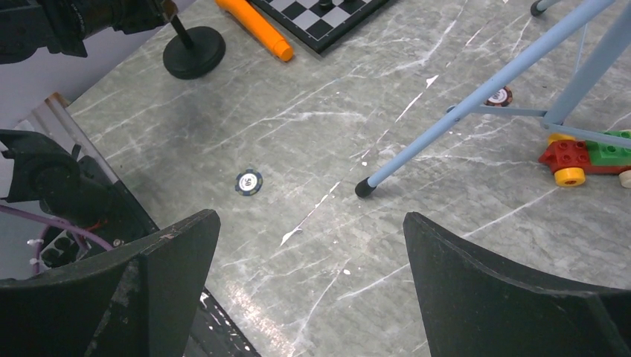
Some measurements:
To line the small colourful toy car at pixel (574, 158) up vertically with the poker chip at pixel (248, 185) in the picture, must the small colourful toy car at pixel (574, 158) slide to the left? Answer: yes
Suppose the small colourful toy car at pixel (574, 158) stays put and the poker chip at pixel (248, 185) gets nudged toward it. Seen from the camera, does the poker chip at pixel (248, 185) slide right or left? Answer: right
